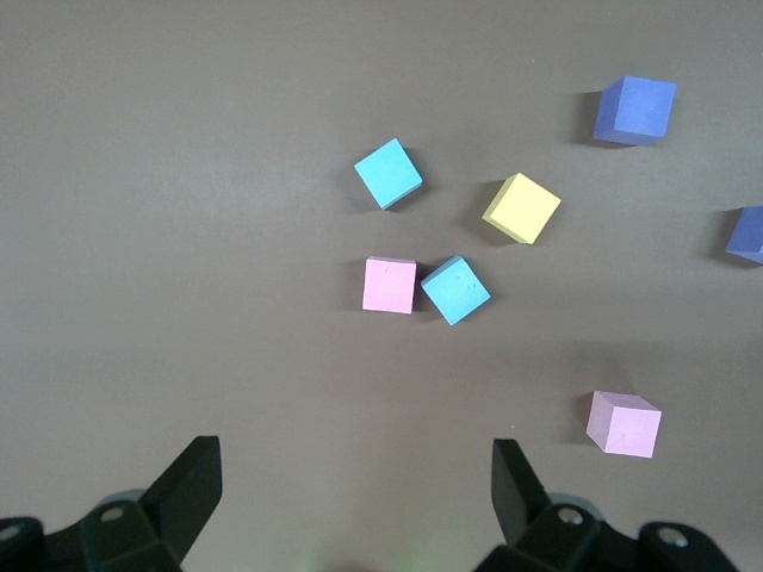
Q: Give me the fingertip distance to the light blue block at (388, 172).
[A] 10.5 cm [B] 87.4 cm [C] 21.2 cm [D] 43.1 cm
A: [D] 43.1 cm
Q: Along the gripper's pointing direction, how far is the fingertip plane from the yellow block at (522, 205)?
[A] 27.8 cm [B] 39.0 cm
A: [B] 39.0 cm
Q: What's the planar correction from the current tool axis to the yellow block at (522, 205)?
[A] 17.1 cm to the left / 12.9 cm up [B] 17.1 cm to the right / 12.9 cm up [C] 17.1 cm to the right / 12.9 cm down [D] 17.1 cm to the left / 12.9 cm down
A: [B] 17.1 cm to the right / 12.9 cm up
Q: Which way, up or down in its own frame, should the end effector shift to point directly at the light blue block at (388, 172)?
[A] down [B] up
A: [B] up
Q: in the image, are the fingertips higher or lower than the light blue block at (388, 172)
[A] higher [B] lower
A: [B] lower
